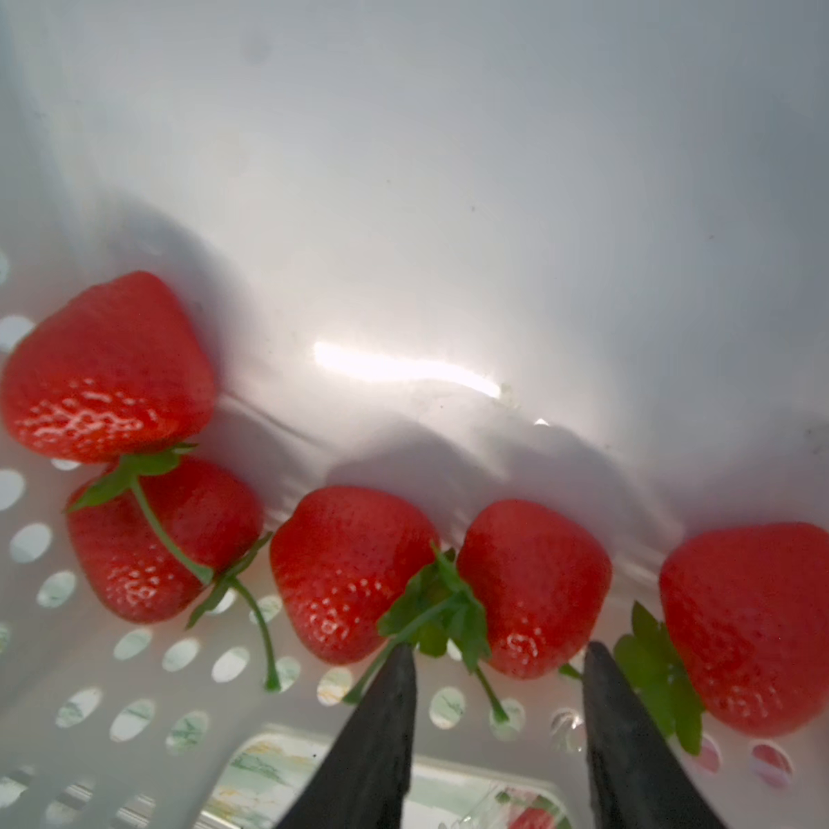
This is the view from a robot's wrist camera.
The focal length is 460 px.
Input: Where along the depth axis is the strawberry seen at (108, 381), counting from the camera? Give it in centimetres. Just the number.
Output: 10.5
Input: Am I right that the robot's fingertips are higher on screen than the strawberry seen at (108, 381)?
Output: no
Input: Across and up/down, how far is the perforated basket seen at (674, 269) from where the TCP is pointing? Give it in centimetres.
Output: 4.0 to the right / 6.8 up
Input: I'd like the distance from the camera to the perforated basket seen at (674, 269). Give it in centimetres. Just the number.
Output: 9.9
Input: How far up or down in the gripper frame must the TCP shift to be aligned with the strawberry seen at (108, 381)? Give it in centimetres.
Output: 4.6 up
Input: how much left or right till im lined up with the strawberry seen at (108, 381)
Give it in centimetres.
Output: 8.6 to the left
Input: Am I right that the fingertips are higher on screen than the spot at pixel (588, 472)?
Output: no
